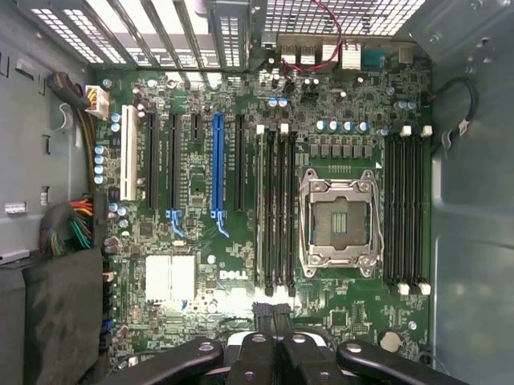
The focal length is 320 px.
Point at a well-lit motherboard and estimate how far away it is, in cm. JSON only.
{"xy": [201, 184], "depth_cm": 30.3}
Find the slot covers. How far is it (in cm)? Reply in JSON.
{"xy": [96, 36], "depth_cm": 24.0}
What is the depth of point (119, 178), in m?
0.30
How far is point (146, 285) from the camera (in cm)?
29.0
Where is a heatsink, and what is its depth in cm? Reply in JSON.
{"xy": [167, 277], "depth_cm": 29.3}
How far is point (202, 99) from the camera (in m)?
0.30
